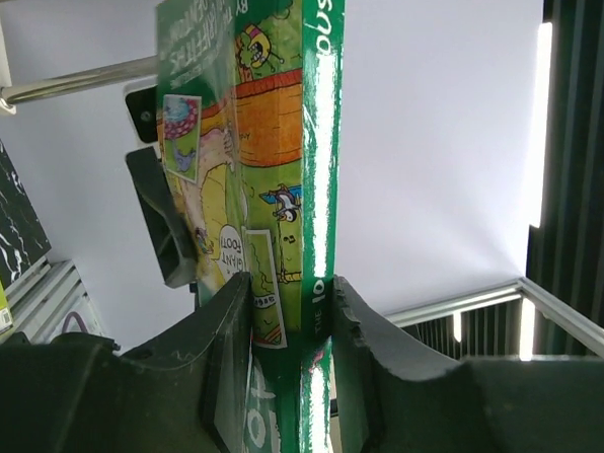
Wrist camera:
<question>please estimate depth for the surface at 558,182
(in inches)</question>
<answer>92.8 inches</answer>
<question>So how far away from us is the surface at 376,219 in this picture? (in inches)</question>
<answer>31.4 inches</answer>
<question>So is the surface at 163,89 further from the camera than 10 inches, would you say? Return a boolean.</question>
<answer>False</answer>
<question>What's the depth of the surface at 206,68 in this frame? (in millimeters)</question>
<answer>150 millimeters</answer>
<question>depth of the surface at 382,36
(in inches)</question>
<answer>26.9 inches</answer>
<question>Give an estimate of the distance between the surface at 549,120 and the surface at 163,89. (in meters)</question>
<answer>2.626 meters</answer>
